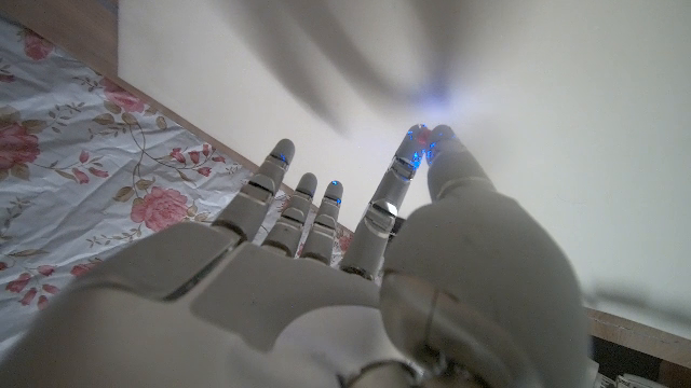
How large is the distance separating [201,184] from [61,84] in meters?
0.238

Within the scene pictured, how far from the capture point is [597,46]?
97 millimetres

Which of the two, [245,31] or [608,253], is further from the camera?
[608,253]

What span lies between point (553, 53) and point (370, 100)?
0.102 m

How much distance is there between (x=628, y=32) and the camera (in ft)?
0.297

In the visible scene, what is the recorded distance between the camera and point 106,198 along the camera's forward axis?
0.422 m

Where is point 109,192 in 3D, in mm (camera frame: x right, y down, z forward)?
(-422, -17, 425)

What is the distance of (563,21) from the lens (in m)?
0.095

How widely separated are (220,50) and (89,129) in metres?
0.398

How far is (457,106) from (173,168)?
532 millimetres

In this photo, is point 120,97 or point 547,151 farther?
point 120,97

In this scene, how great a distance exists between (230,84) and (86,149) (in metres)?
0.368

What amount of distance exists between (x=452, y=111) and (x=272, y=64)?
5.33 inches

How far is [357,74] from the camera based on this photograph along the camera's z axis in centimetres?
16.0

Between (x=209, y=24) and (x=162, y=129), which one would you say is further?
(x=162, y=129)

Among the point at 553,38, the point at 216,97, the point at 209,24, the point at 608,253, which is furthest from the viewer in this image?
the point at 216,97

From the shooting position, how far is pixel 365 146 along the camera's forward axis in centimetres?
23.3

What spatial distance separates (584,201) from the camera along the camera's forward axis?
17.4 centimetres

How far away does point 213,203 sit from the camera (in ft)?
1.724

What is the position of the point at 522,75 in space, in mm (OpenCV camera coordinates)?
(85, -58, 119)

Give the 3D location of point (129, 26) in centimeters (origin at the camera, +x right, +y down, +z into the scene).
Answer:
(-19.3, -14.3, 21.2)

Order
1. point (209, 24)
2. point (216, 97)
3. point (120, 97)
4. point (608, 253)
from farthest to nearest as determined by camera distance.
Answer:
point (120, 97)
point (216, 97)
point (608, 253)
point (209, 24)

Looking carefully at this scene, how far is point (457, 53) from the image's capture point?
0.402 feet
